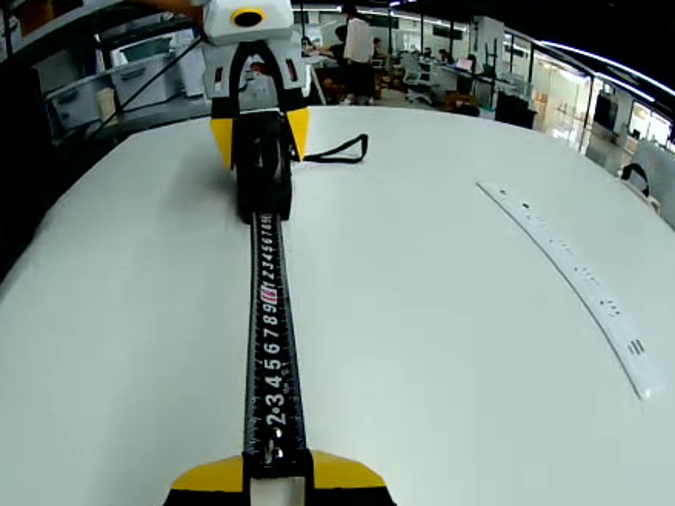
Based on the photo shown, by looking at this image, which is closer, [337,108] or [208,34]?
[208,34]

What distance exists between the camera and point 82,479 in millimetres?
88

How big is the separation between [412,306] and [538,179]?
38.8cm

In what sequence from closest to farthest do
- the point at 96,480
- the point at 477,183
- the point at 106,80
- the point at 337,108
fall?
the point at 96,480 < the point at 477,183 < the point at 337,108 < the point at 106,80

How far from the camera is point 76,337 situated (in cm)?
15.6

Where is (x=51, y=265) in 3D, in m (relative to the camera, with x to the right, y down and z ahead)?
(-0.265, 0.000, 0.219)

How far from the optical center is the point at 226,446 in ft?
0.388

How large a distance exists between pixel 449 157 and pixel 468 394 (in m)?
0.368

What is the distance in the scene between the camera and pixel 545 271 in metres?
0.239

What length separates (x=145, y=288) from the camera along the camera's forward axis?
0.650 feet

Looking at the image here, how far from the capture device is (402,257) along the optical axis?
236 millimetres

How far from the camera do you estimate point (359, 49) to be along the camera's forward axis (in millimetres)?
3315

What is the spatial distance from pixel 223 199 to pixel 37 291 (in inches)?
7.87

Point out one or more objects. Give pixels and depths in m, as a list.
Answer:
- blade (269,339): 0.158 m
- case (263,169): 0.244 m

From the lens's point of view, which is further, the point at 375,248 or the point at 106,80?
the point at 106,80

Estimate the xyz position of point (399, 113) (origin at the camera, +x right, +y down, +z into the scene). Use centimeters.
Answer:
(14.4, -31.1, 66.9)

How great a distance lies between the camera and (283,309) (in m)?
0.178

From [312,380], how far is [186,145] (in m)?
0.470
